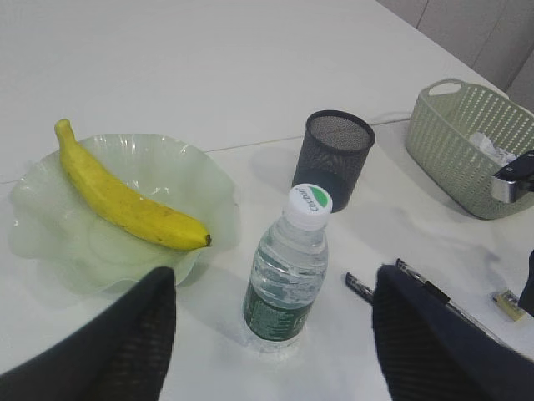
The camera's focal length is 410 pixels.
Query: If an object at the centre and the banana were listed from right to left, would the banana be listed before or after the centre object? Answer in JSON.
Result: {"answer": "after"}
Query: When the bottle located at (x=289, y=263) is pulled away from the banana, which side of the bottle located at (x=289, y=263) goes last, right or left? Answer in JSON.
Result: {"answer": "left"}
Query: Bucketing x into two bins where bin 0 is the left half, which does the part of the pale green plate located at (x=56, y=230) fall in, column 1 or column 0? Answer in JSON.
Result: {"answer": "column 0"}
